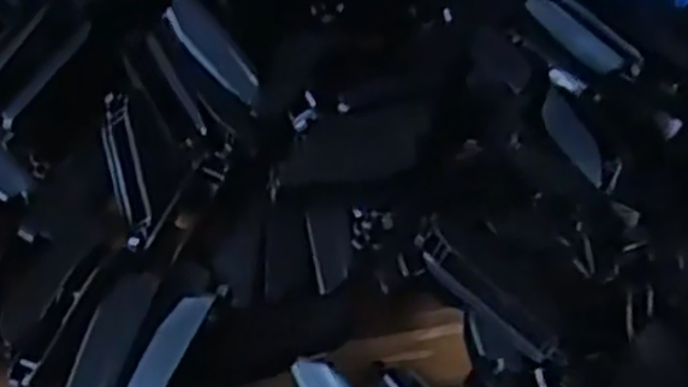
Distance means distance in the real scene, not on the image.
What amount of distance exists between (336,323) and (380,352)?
21mm

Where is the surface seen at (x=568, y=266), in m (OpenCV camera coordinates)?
(0.095, 0.031, 0.389)

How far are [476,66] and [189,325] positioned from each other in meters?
0.227

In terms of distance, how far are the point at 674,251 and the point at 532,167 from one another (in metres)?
0.068

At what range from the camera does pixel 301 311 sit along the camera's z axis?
36.0 cm

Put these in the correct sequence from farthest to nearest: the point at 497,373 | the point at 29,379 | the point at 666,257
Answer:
1. the point at 666,257
2. the point at 497,373
3. the point at 29,379

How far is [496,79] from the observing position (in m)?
0.461

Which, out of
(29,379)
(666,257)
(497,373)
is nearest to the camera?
(29,379)

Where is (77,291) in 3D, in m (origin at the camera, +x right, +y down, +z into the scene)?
(-0.104, 0.038, 0.332)

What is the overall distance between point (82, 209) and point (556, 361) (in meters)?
0.203

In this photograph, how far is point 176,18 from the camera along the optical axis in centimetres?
41.2

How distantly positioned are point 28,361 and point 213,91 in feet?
0.490

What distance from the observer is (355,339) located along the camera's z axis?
36.6 centimetres

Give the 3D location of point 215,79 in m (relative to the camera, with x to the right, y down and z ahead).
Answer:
(-0.060, -0.054, 0.404)

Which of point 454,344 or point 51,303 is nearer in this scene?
point 51,303

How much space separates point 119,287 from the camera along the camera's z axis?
335 mm

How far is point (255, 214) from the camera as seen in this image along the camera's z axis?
1.231 ft

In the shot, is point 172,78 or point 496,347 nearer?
point 496,347

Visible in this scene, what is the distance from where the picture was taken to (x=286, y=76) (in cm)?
41.2

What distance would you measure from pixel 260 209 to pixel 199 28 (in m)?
0.101

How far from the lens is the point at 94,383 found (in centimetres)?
31.2

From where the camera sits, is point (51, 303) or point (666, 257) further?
point (666, 257)

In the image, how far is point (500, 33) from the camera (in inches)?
19.27
